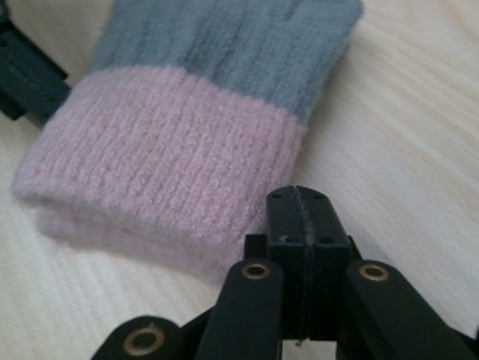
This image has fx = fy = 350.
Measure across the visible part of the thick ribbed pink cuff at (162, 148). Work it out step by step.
Actual size ≈ 7.2 cm
Edges: (123, 250), (191, 76)
Apparent size = sqrt((191 - 123)^2 + (250 - 76)^2) = 187 px
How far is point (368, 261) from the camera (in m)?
0.073
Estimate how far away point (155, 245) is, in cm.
12.5
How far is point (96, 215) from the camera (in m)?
0.121
